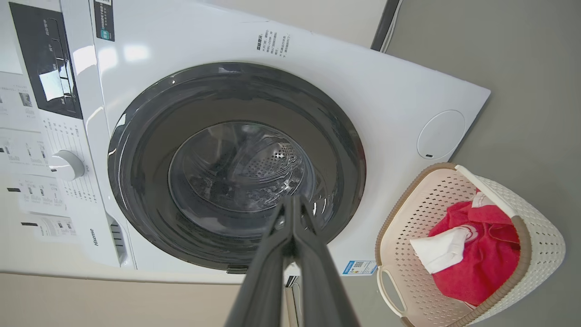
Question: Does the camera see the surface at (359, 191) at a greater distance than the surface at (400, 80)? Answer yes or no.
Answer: yes

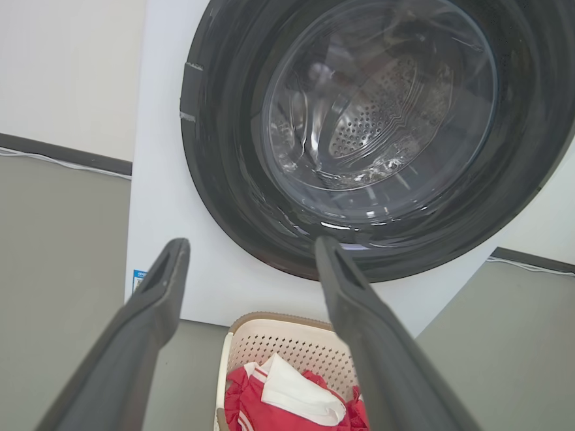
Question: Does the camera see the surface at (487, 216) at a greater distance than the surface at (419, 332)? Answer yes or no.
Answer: no

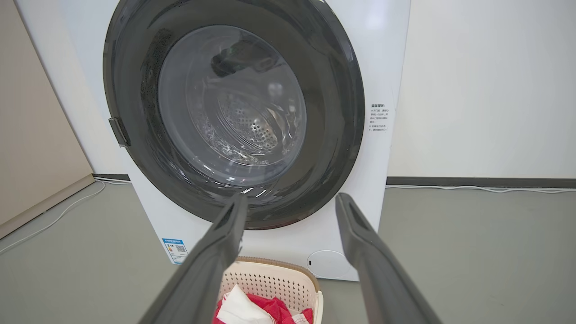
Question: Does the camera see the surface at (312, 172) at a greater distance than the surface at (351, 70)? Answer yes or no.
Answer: yes

